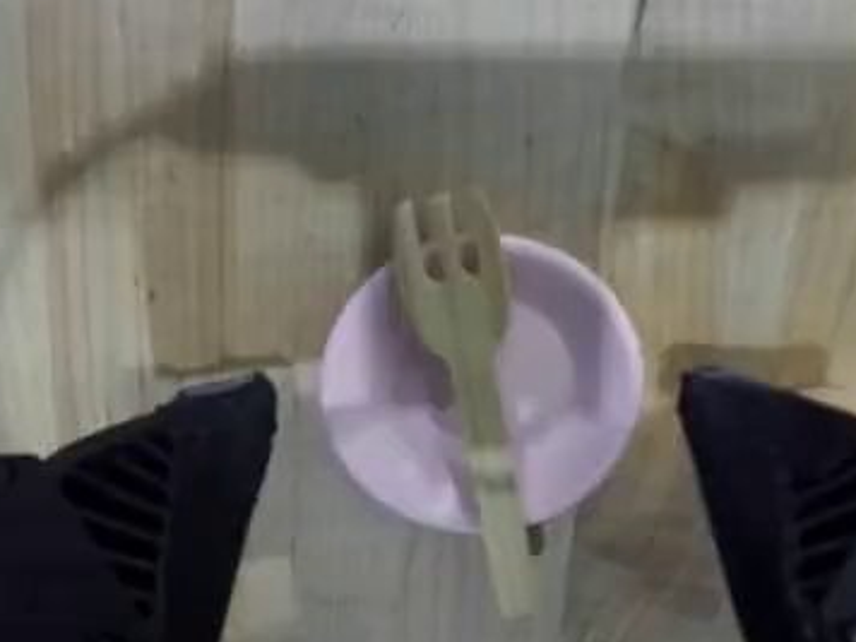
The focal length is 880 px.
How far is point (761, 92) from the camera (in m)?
0.209
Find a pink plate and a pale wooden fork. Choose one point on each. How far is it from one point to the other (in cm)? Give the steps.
Pink plate: at (571, 357), depth ≈ 22.3 cm
Pale wooden fork: at (448, 260), depth ≈ 20.1 cm
Difference in the image plane ≈ 3.8 cm
Depth difference = 22.3 - 20.1 = 2.2 cm
Distance = √(difference in the image plane² + depth difference²) = √(3.8² + 2.2²) = 4.4 cm
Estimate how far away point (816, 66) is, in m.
0.207
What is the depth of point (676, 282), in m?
0.223
